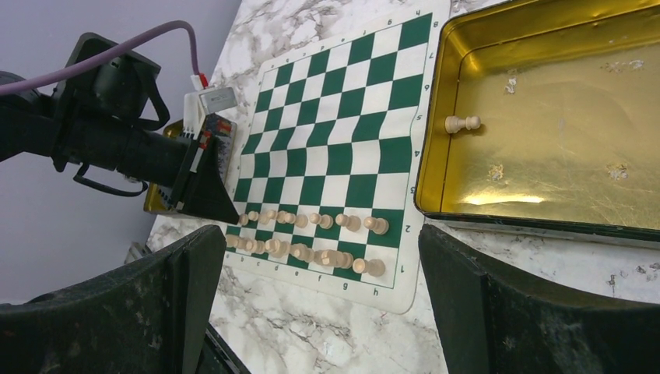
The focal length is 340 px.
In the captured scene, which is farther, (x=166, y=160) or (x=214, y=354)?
(x=214, y=354)

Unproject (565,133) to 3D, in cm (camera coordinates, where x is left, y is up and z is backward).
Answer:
(-17.4, 4.1, -24.9)

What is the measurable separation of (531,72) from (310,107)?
0.266 meters

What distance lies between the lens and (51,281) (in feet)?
2.131

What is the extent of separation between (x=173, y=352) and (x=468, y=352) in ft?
0.287

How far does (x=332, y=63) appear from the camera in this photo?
1.480 feet

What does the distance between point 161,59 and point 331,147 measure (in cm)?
49.3

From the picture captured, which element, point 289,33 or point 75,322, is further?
point 289,33

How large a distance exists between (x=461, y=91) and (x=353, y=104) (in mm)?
132

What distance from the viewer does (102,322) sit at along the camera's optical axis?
0.071 metres

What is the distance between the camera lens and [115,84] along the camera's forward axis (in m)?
0.320

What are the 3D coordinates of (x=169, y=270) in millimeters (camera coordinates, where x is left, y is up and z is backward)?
(48, -24, -99)

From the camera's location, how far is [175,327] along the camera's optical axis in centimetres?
10.3

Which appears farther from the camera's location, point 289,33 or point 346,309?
point 289,33

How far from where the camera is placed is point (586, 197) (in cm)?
23.0

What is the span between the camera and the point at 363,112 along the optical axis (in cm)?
39.0

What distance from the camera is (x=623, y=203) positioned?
216 mm

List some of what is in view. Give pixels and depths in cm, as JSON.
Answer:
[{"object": "gold tin", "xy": [433, 117], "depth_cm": 27.2}]
